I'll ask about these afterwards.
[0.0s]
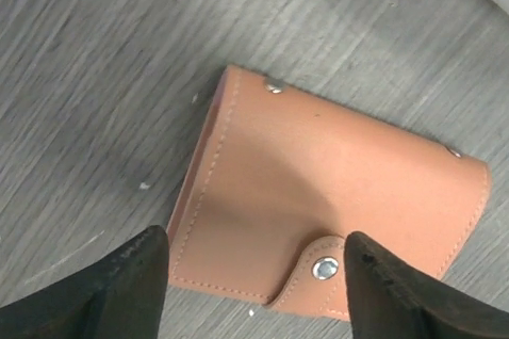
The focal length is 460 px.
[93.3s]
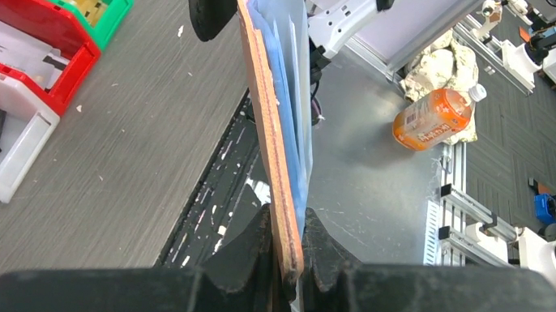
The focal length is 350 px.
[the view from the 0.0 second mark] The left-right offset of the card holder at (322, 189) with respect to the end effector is 2.3 cm right.
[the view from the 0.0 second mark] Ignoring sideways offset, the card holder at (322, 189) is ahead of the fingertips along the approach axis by 1.5 cm.
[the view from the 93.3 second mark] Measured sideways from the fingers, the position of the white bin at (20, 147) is 30.2 cm left.
